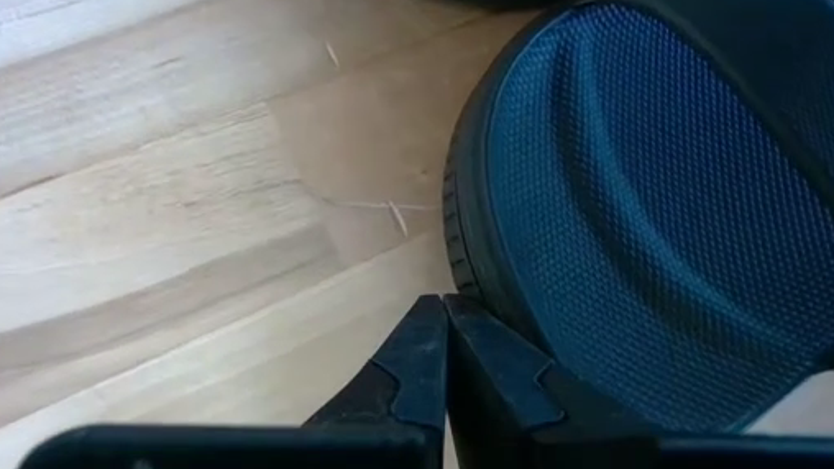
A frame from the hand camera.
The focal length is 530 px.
- If I'm looking through this camera, how far away is the black slide at (673, 182) (cm)? Just the number.
= 11.4
- Measure the sideways offset of the black slide at (673, 182) from the jaws. In cm, please. Just the number. Positive means right.
= 5.4
- Which way, up or down in its own camera frame, should the end effector shift to point directly at the black slide at (673, 182)?
= up
